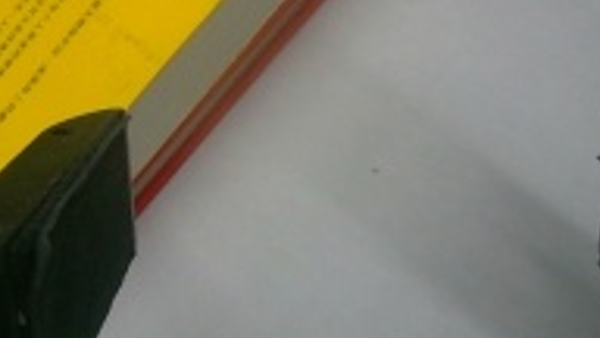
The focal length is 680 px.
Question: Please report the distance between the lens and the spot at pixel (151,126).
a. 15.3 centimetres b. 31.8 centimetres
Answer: a

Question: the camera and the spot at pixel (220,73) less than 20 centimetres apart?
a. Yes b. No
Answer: a

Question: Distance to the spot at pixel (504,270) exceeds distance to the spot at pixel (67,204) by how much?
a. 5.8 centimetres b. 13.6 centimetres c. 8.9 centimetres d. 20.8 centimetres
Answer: a

